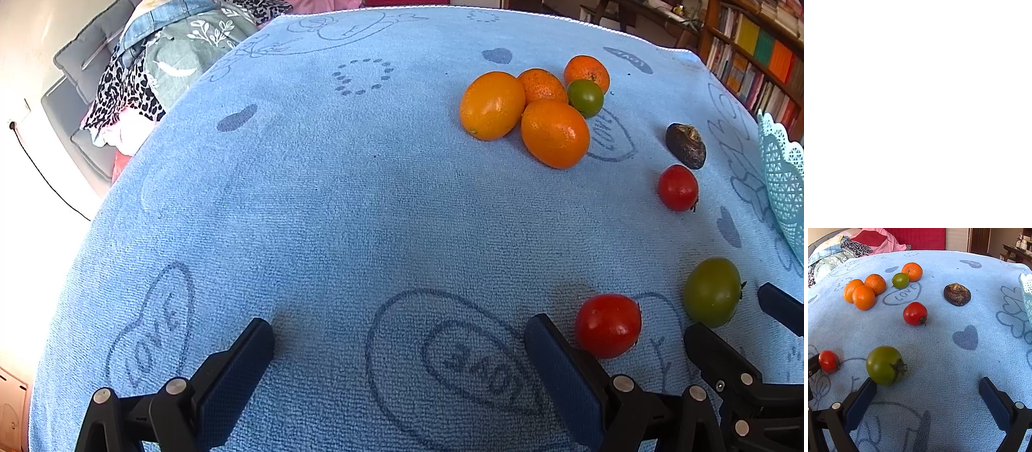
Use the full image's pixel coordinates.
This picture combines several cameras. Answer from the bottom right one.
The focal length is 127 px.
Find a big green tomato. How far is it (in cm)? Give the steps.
Position in the image: (885, 365)
Endpoints: (874, 348), (895, 382)
Apparent size = √((895 − 874)² + (382 − 348)²) = 40 px
Real size ≈ 3.2 cm
Depth = focal length × real size ÷ apparent size = 127 × 3.2 ÷ 40 = 10.2 cm
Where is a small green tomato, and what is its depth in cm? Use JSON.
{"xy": [900, 280], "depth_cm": 19.1}
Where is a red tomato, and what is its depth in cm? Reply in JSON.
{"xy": [828, 361], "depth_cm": 10.5}
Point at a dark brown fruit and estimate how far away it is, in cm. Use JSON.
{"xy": [956, 294], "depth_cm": 16.2}
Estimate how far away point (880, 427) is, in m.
0.09
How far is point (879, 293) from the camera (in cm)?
19.6
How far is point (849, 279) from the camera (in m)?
0.26
